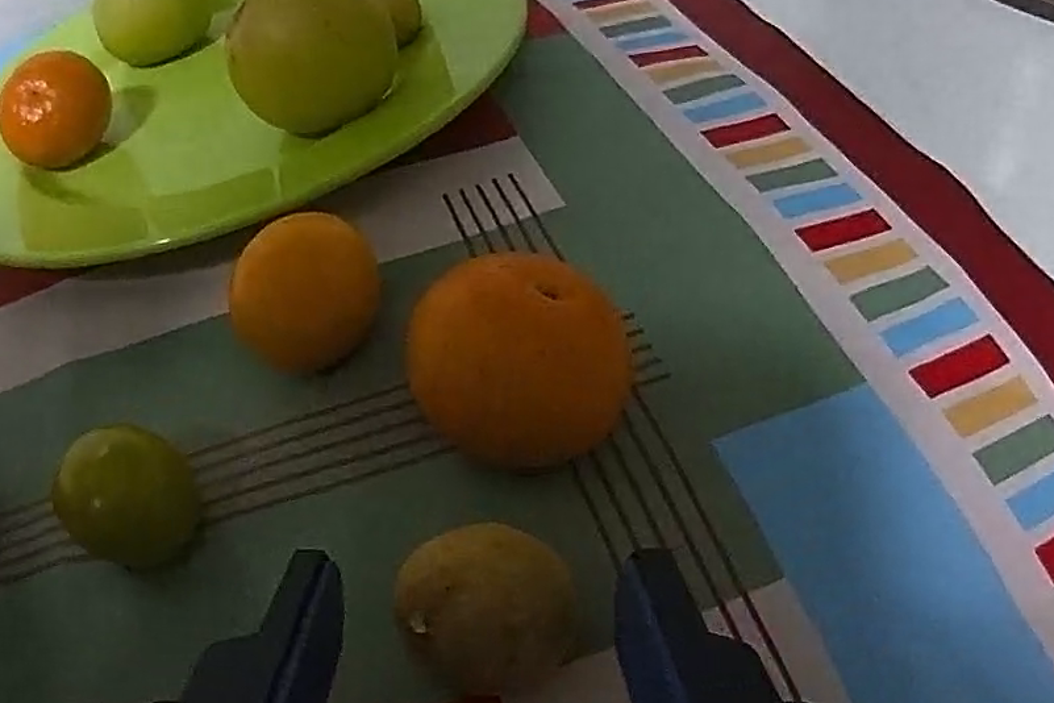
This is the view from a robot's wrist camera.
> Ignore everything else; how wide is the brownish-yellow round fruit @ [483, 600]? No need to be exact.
1 inch
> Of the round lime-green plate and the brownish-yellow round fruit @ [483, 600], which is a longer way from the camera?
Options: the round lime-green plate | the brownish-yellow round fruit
the round lime-green plate
